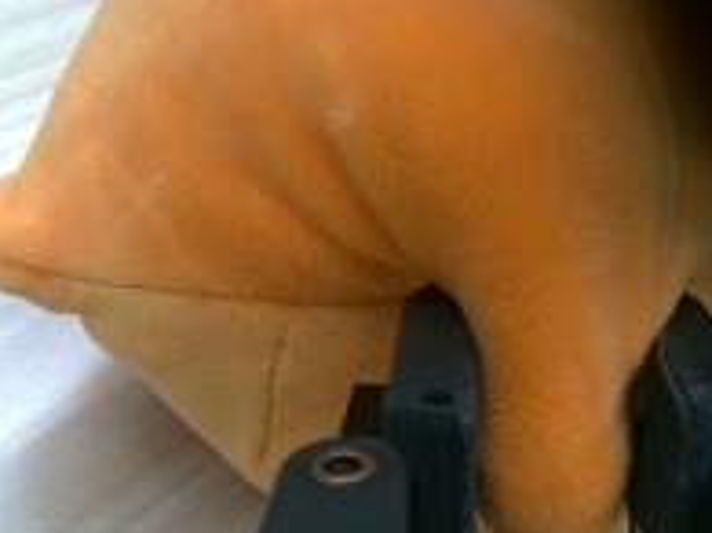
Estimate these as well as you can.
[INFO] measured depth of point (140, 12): 101 millimeters
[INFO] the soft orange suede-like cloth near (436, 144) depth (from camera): 80 millimeters
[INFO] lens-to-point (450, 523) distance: 76 millimeters
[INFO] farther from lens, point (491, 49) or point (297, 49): point (297, 49)
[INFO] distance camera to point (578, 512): 83 millimeters
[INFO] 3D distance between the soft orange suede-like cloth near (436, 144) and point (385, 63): 9 millimeters
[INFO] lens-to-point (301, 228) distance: 95 millimeters
